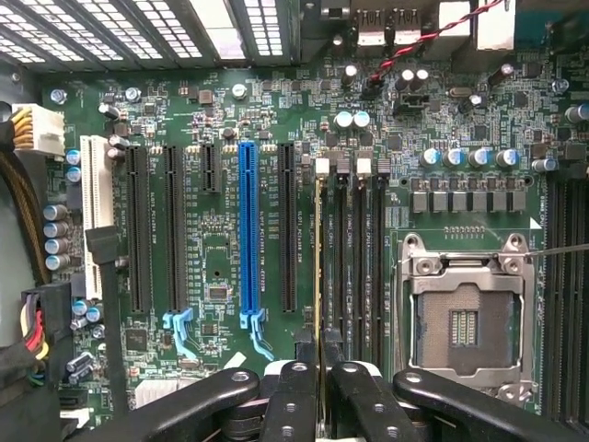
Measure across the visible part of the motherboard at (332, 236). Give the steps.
True size ~ 26.4 cm
Opposite edges: (52, 244), (544, 230)
Apparent size = sqrt((544 - 52)**2 + (244 - 230)**2) = 492 px
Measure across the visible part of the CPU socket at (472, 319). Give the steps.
True size ~ 7.2 cm
Opposite edges: (398, 319), (533, 319)
Apparent size = 533 - 398 = 135 px
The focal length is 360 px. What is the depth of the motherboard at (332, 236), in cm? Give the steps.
Distance = focal length * true size / apparent size = 360 * 26.4 / 492 = 19.3 cm
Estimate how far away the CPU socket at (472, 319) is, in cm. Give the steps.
Distance = focal length * true size / apparent size = 360 * 7.2 / 135 = 19.2 cm
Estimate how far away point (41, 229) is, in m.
0.19
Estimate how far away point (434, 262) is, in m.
0.19
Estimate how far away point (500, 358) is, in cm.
19.3
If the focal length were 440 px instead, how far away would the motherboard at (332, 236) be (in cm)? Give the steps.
Distance = focal length * true size / apparent size = 440 * 26.4 / 492 = 23.6 cm
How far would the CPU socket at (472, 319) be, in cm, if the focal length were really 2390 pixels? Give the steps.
Distance = focal length * true size / apparent size = 2390 * 7.2 / 135 = 127.5 cm
